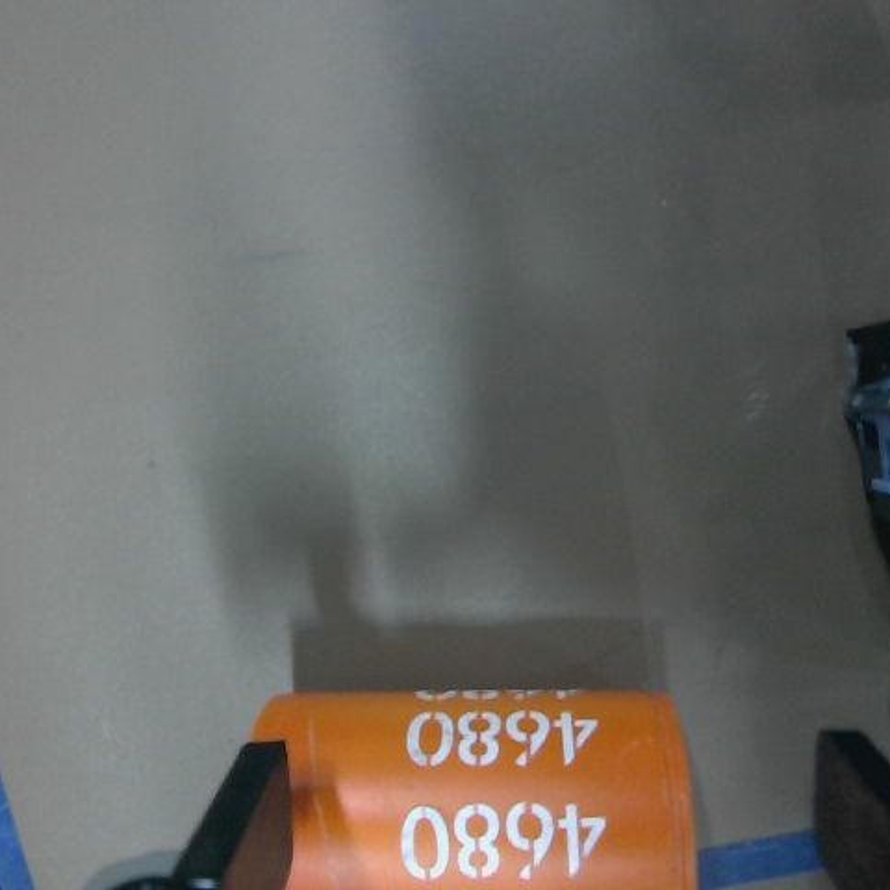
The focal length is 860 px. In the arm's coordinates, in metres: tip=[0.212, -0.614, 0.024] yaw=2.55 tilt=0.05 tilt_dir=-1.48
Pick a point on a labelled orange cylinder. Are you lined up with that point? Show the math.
Labelled orange cylinder: at (475, 790)
Spot straight below the gripper: (544, 756)
Offset right in the image ≈ -0.012 m
Offset up in the image ≈ -0.001 m
Image right, in the arm's axes = (cos(yaw), sin(yaw)) = (cos(2.55), sin(2.55)) = (-0.830, 0.558)
Image up, in the arm's axes = (-sin(yaw), cos(yaw)) = (-0.558, -0.830)
Move = offset right · image right + offset up · image up = -0.012 · (-0.830, 0.558) + (-0.001) · (-0.558, -0.830) = (0.011, -0.006) m
Target = tip + move = (0.212, -0.614) + (0.011, -0.006) = (0.223, -0.620) m
Distance to move = √(0.011² + (-0.006)²) = 0.013 m
Lined up (within 0.02 m)? 0.013 < 0.02, so yes
